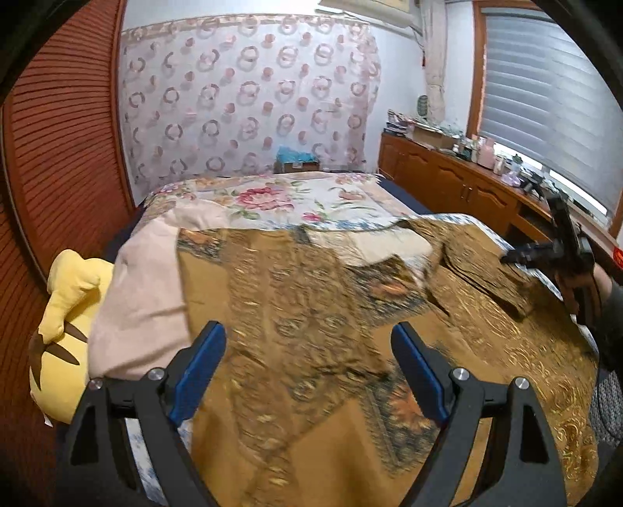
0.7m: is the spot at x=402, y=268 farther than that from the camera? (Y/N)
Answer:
N
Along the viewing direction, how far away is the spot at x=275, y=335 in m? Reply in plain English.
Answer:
I'd say 0.198m.
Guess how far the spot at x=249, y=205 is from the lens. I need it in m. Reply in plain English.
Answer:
Looks like 1.061m.
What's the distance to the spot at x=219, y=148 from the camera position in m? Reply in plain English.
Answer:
Around 1.747m.
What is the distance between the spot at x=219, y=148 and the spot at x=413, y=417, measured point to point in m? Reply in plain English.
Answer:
Straight line: 2.090m.
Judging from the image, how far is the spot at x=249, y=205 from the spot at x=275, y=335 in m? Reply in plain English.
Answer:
Just about 0.950m.
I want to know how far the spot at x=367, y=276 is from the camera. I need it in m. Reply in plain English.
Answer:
Roughly 0.279m from the viewpoint.
